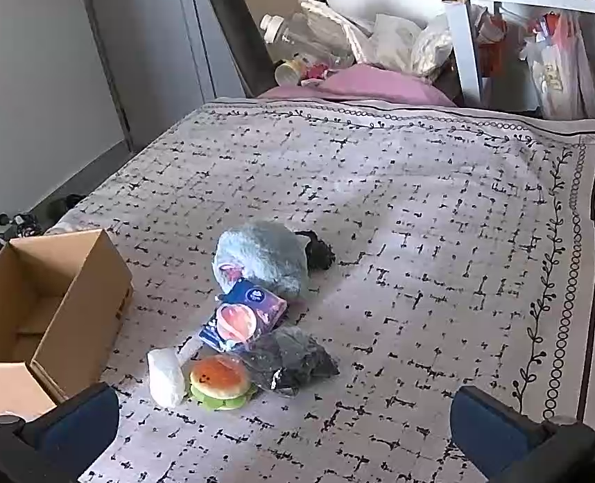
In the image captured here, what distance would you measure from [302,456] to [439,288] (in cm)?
22.8

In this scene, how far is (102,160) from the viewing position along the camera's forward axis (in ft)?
6.383

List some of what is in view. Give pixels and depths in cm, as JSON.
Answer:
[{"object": "black-and-white patterned bedspread", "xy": [407, 237], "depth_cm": 58.7}]

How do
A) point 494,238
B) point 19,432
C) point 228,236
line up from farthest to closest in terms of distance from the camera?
point 494,238, point 228,236, point 19,432

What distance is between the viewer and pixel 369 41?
1073 millimetres

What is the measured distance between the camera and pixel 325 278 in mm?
557

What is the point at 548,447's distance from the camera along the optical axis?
7.5 cm

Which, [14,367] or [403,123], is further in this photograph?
[403,123]

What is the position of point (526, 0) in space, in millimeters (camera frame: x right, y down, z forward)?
(375, -397, 722)

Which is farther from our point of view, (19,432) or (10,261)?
(10,261)

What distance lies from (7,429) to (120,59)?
199.2cm

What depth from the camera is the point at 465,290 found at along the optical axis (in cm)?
51.3

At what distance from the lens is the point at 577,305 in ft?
1.551

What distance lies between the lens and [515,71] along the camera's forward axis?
1.133m

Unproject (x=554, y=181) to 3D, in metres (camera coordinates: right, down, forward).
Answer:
(0.351, -0.085, 0.643)

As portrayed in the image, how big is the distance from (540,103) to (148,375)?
102.8 centimetres

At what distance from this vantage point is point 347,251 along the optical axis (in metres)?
0.588

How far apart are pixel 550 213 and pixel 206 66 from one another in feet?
4.481
